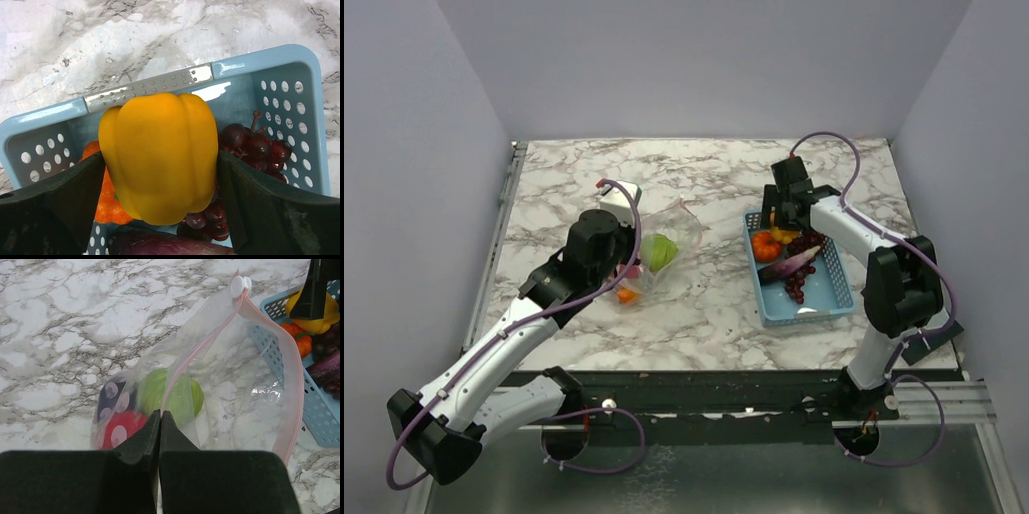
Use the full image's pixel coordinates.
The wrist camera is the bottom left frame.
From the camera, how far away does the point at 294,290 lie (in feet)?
1.25

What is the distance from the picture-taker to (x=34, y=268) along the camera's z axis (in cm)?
47.2

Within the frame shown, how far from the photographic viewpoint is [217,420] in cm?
39.1

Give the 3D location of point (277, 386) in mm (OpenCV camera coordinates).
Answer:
(212, -6, 418)

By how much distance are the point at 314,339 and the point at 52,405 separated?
0.52 m

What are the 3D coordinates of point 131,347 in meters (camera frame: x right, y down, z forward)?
(-0.081, -0.084, 0.426)

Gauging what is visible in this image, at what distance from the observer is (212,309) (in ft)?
1.51

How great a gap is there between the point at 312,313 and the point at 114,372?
350mm

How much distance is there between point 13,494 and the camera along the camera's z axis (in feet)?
0.10

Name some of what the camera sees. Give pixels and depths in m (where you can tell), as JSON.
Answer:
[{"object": "marble table", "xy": [64, 323], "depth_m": 0.435}, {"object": "zip-top bag", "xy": [234, 381], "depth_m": 0.416}, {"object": "pink zipper", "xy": [295, 381]}, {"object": "white slider", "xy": [240, 284], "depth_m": 0.156}]

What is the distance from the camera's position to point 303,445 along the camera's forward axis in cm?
38.6

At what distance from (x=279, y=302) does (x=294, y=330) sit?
0.192ft

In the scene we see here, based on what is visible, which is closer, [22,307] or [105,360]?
[105,360]

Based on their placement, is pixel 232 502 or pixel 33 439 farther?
pixel 33 439

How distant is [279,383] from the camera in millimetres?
419

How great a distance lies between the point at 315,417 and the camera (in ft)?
1.19

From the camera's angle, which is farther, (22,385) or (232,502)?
(22,385)

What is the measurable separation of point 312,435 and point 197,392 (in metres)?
0.26
